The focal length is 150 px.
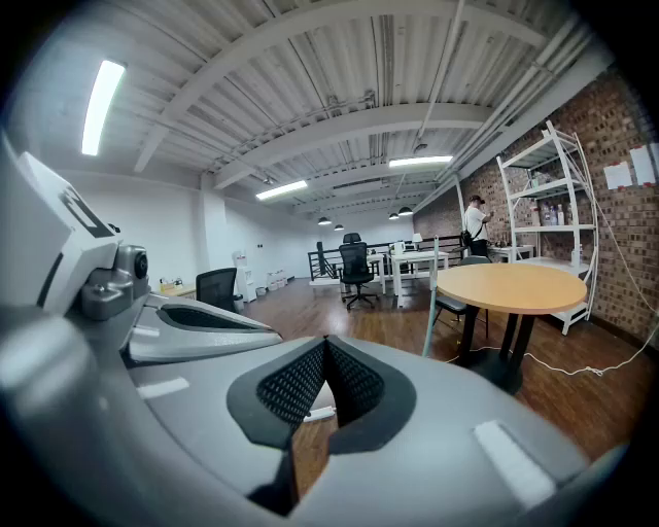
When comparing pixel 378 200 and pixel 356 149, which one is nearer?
pixel 356 149

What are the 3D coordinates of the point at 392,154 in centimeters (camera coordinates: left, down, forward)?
(-148.1, -249.5, 310.8)

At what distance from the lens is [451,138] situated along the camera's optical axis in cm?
226.4

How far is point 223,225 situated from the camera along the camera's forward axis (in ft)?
9.979

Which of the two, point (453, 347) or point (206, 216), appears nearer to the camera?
point (453, 347)

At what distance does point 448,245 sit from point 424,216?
200.6cm

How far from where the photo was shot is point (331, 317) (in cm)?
235.8

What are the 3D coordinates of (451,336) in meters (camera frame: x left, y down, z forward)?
(-1.306, 0.807, 1.328)

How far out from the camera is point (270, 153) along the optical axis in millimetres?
2233

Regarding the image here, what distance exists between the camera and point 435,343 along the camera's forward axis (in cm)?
130.5

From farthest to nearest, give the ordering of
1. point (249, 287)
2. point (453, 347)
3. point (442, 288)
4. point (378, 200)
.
point (378, 200)
point (249, 287)
point (453, 347)
point (442, 288)

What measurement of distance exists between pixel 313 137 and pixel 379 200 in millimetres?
4188

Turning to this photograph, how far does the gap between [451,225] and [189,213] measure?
22.107ft

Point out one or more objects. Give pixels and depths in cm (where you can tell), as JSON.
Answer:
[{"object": "mop", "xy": [432, 302], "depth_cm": 82.9}, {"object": "person", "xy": [476, 225]}]

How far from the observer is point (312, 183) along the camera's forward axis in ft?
13.354

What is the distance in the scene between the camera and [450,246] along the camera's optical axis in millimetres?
3860

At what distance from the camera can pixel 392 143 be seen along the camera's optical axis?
2.660 metres

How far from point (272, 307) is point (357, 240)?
88.86 inches
